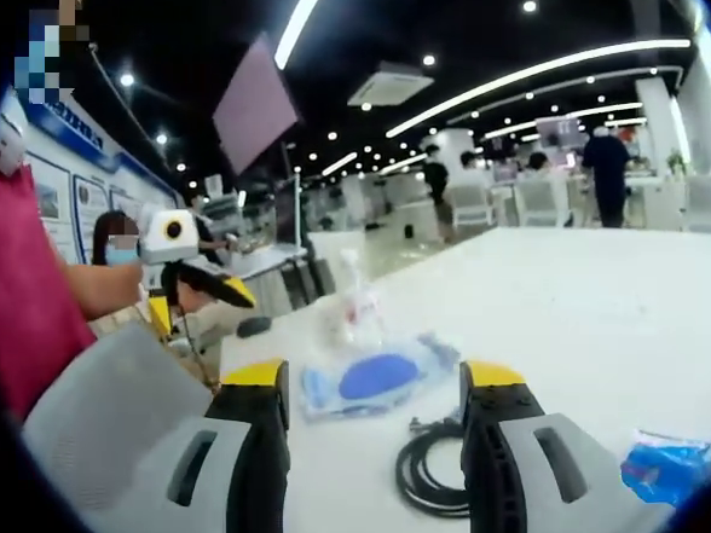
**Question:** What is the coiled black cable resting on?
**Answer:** The white table

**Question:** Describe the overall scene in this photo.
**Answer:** A wide-angle view looks across a white table in a large, busy indoor space with a dark ceiling and bright strip lights. Two yellow-tipped gripper jaws reach in from the bottom, with a few small items on the table around them. People, chairs and desks fill the background, and someone in a pink top is at the left.

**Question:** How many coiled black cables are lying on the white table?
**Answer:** There is one coiled black cable on the table.

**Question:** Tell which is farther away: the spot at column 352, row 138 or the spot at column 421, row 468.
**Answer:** the spot at column 352, row 138

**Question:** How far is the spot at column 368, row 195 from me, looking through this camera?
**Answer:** ~500 cm

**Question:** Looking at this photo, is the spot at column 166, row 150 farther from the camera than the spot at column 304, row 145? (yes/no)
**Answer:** no

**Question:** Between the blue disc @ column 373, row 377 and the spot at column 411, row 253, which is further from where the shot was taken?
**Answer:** the spot at column 411, row 253

